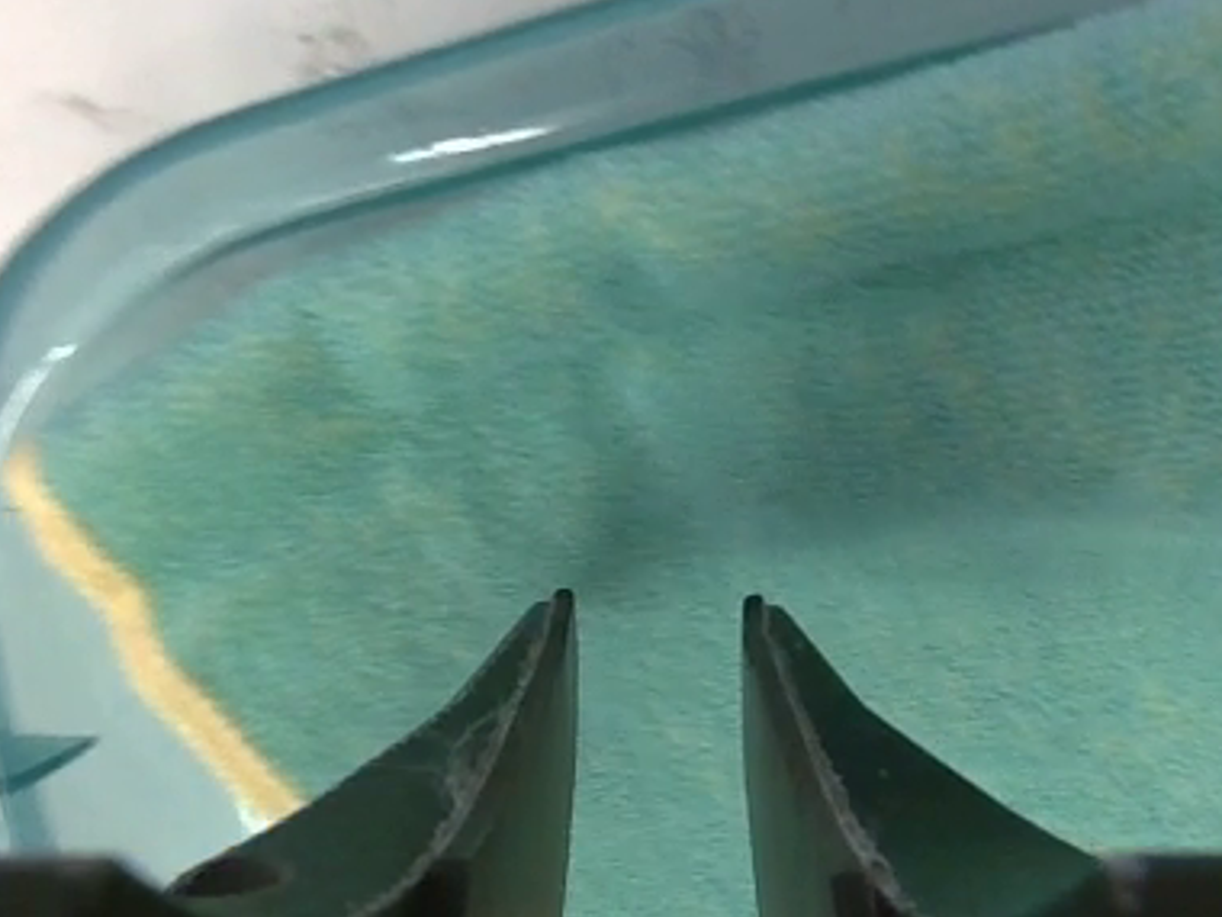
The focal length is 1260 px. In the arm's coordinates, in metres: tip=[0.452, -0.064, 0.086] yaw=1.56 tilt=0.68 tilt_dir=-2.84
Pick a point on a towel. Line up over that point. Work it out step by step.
Towel: pixel (1188, 381)
Spot straight below the gripper: (671, 617)
Error right in the picture ≈ 0.056 m
Error up in the picture ≈ 0.034 m
Picture right, in the arm's axes = (cos(yaw), sin(yaw)) = (cos(1.56), sin(1.56)) = (0.011, 1.000)
Picture up, in the arm's axes = (-sin(yaw), cos(yaw)) = (-1.000, 0.011)
Move = error right × picture right + error up × picture up = 0.056 × (0.011, 1.000) + 0.034 × (-1.000, 0.011) = (-0.033, 0.056) m
Goal = tip + move = (0.452, -0.064) + (-0.033, 0.056) = (0.419, -0.008) m
Distance to move = √((-0.033)² + 0.056²) = 0.065 m
Lined up to begin with (within 0.02 m)? 0.065 ≥ 0.02, so no
